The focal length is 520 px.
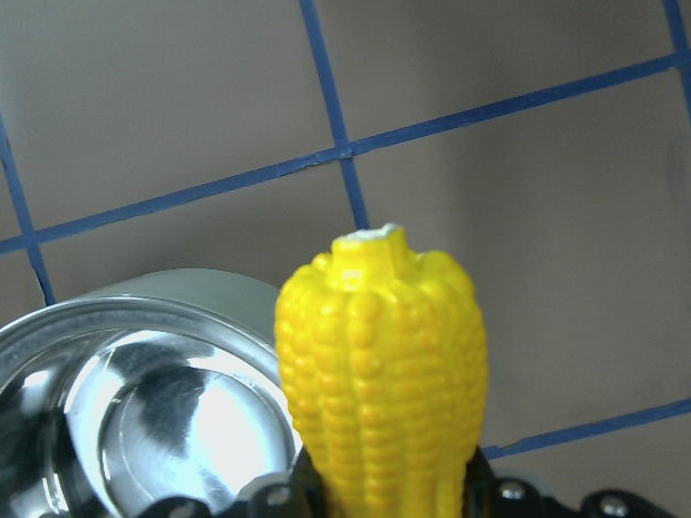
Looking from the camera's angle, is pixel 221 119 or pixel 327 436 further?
pixel 221 119

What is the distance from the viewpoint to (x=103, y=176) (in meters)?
0.373

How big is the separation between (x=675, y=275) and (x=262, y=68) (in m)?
0.325

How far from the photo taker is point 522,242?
362mm

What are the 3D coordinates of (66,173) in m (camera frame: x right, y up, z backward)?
(-0.202, 0.062, -0.374)

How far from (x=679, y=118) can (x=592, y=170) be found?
68 mm

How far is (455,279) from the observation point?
0.111 meters

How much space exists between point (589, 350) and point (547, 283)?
2.22 inches

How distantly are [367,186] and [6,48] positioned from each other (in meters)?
0.279

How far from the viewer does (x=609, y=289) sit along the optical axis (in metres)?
0.361

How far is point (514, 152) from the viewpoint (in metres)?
0.358

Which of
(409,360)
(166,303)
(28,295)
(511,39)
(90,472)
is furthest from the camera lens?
(28,295)

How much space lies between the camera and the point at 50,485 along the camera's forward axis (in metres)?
0.311

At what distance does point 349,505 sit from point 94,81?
1.181 ft

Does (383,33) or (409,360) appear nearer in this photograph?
(409,360)

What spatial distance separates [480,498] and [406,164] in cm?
26.9

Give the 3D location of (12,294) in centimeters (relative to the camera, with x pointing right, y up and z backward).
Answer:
(-24.5, -2.6, -38.1)

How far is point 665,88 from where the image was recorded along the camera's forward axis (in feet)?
1.146

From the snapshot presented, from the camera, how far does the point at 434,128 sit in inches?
14.13

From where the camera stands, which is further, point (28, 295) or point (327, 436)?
point (28, 295)

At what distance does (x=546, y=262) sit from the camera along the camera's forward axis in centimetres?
36.2

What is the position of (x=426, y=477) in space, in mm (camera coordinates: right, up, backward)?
(17, -47, -111)

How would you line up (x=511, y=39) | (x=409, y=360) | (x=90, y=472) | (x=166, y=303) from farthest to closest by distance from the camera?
(x=511, y=39)
(x=90, y=472)
(x=166, y=303)
(x=409, y=360)
